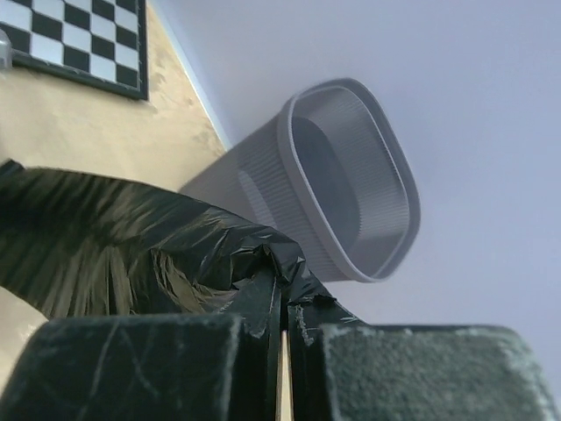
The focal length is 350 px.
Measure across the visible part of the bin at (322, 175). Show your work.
Actual span ~ 22.9 cm
Edge pixels: (263, 126), (386, 276)
Span in the image = sqrt((386 - 263)**2 + (276 - 126)**2) = 194 px
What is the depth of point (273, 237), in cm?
14.0
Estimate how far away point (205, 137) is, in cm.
64.6
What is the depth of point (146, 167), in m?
0.55
